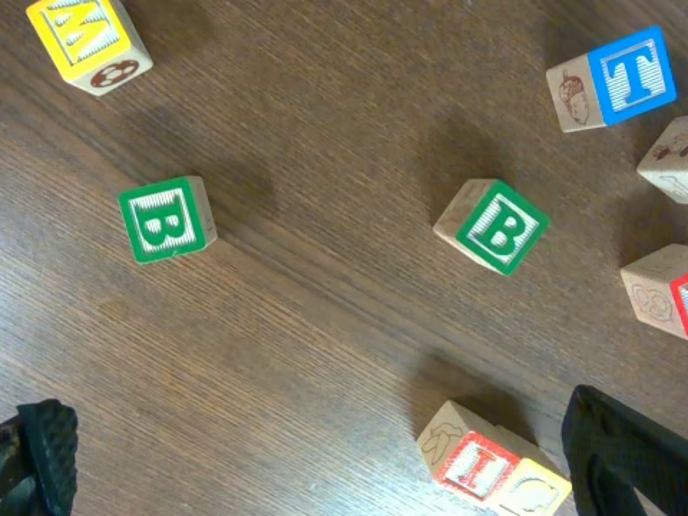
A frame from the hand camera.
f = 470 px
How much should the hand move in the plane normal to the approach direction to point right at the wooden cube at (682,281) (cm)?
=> 16.4 right / 2.4 down
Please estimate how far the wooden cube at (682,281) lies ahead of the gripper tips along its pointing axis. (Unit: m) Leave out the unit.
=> 0.104
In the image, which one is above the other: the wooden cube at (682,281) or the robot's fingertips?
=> the wooden cube at (682,281)
